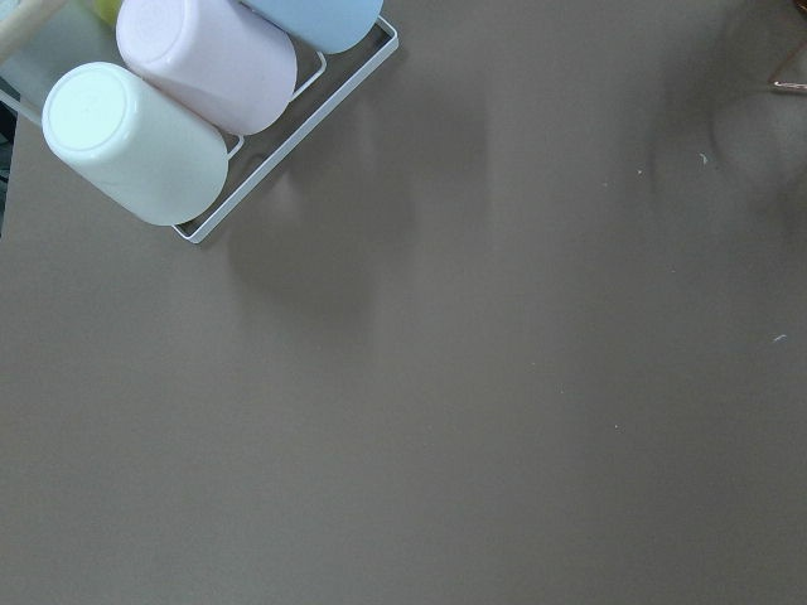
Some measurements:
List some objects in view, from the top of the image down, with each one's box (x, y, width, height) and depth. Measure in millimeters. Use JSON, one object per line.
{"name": "white plastic cup", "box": [116, 0, 182, 135], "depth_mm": 327}
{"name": "white plastic cup", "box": [0, 0, 122, 110], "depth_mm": 365}
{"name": "white cup rack", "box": [174, 18, 224, 225], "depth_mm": 459}
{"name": "white plastic cup", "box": [43, 63, 185, 163], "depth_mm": 324}

